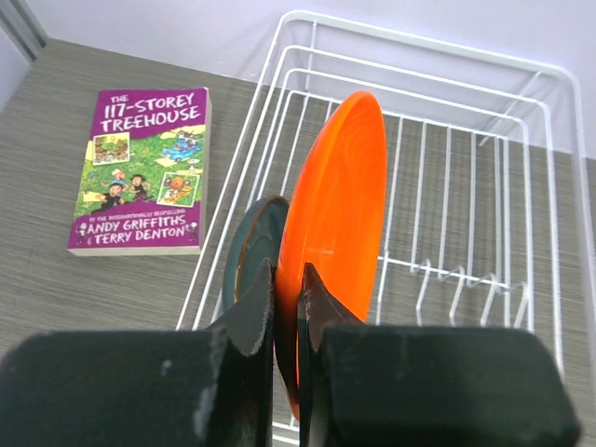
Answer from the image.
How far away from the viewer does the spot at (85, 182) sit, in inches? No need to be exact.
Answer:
Approx. 15 inches
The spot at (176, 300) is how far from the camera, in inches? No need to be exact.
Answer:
Approx. 14 inches
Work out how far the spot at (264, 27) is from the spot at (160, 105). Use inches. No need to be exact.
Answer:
Approx. 6 inches
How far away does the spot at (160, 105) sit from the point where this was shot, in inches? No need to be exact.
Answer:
Approx. 17 inches
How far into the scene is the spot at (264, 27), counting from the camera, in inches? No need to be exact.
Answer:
Approx. 16 inches
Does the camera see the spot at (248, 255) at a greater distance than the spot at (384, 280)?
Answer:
No
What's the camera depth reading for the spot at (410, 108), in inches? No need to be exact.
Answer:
Approx. 18 inches
